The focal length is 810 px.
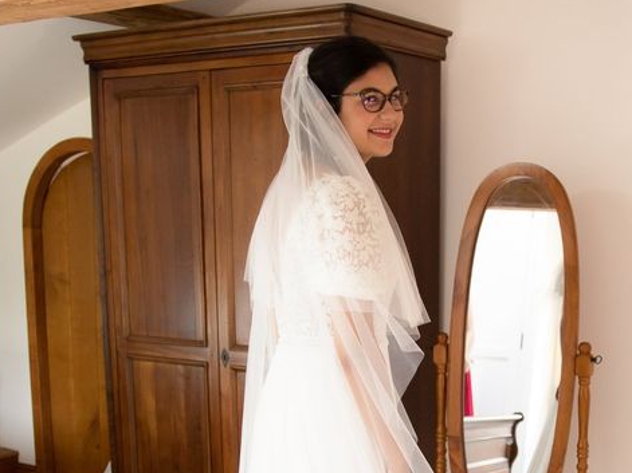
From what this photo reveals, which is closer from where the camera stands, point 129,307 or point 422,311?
point 422,311

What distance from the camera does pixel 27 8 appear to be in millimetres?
1661

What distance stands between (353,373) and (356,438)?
0.15m

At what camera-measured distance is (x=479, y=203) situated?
238 cm

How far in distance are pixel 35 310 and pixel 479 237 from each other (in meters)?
2.45

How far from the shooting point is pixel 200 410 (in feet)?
8.91

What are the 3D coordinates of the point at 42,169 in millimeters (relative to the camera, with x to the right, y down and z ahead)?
(-1286, -316, 3827)

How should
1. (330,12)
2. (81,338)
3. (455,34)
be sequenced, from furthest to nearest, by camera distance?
1. (81,338)
2. (455,34)
3. (330,12)

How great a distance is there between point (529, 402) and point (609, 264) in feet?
1.68

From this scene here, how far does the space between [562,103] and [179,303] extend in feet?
4.64

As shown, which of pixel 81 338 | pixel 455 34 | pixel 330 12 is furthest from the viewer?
pixel 81 338

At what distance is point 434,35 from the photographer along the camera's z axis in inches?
105

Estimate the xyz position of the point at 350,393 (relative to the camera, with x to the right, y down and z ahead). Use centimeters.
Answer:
(8, 36, 188)

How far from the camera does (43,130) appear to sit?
12.5 feet

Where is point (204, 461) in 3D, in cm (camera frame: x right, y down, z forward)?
(-37, 75, 272)

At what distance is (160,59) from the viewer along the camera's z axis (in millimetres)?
2659

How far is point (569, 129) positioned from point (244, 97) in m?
1.03

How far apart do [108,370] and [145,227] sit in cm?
55

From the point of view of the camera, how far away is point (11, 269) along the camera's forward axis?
405 centimetres

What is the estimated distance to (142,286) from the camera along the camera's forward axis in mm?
2797

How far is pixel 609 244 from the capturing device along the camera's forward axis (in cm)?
251

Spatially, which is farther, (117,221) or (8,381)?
(8,381)

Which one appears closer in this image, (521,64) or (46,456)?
(521,64)
